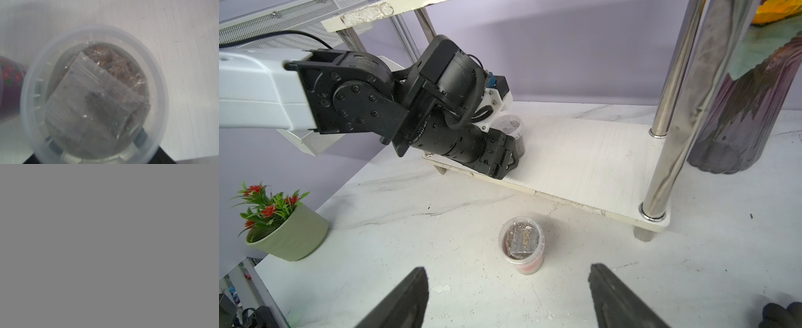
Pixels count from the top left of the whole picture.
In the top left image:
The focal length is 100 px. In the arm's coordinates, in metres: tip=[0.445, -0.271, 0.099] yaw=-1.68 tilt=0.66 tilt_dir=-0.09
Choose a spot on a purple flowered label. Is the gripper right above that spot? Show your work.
Purple flowered label: pixel (9, 84)
Where the gripper would land: (101, 125)
Offset right in the image ≈ -0.063 m
Offset up in the image ≈ 0.037 m
Image right, in the arm's axes = (cos(yaw), sin(yaw)) = (cos(-1.68), sin(-1.68)) = (-0.109, -0.994)
Image up, in the arm's axes = (-sin(yaw), cos(yaw)) = (0.994, -0.109)
Move = offset right × image right + offset up × image up = -0.063 × (-0.109, -0.994) + 0.037 × (0.994, -0.109) = (0.044, 0.059) m
New position = tip + move = (0.445, -0.271) + (0.044, 0.059) = (0.489, -0.212) m
Distance to move = √(0.044² + 0.059²) = 0.074 m
Lined up (within 0.02 m)? 0.074 ≥ 0.02, so no
